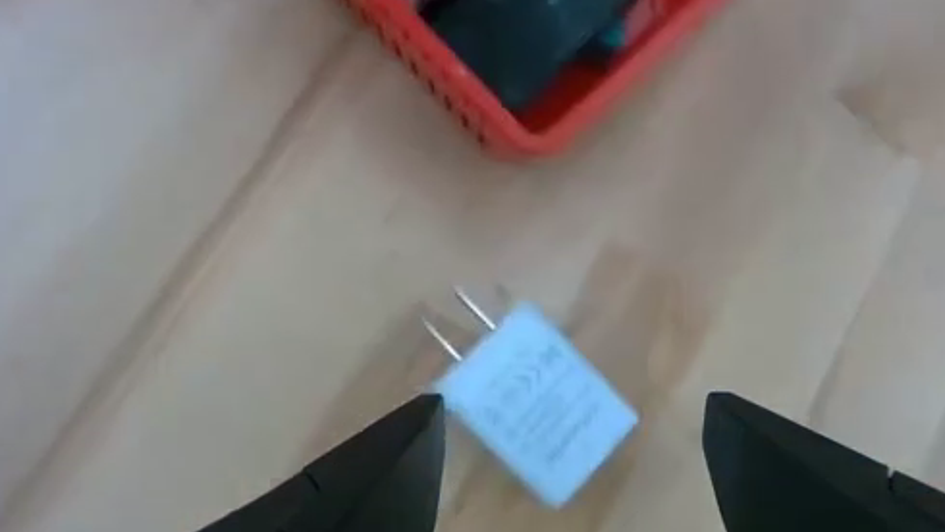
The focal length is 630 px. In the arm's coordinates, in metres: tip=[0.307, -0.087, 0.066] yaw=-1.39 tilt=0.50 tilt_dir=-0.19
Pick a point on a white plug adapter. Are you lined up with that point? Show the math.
White plug adapter: at (537, 401)
Where the gripper would land: (516, 403)
Gap right in the image ≈ 0.006 m
Gap up in the image ≈ 0.001 m
Image right, in the arm's axes = (cos(yaw), sin(yaw)) = (cos(-1.39), sin(-1.39)) = (0.180, -0.984)
Image up, in the arm's axes = (-sin(yaw), cos(yaw)) = (0.984, 0.180)
Move = gap right × image right + gap up × image up = 0.006 × (0.180, -0.984) + 0.001 × (0.984, 0.180) = (0.002, -0.006) m
Goal = tip + move = (0.307, -0.087) + (0.002, -0.006) = (0.309, -0.093) m
Length of the move = √(0.002² + (-0.006)²) = 0.006 m
Lined up (within 0.02 m)? 0.006 < 0.02, so yes
